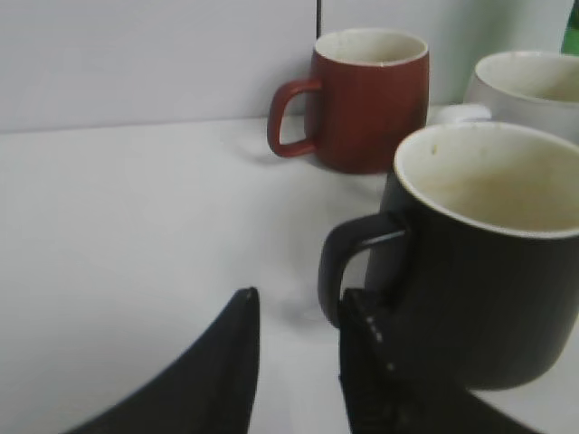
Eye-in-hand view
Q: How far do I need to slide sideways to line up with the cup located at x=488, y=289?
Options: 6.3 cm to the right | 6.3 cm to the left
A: 6.3 cm to the right
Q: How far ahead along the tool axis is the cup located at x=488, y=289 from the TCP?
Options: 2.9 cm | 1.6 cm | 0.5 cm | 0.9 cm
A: 2.9 cm
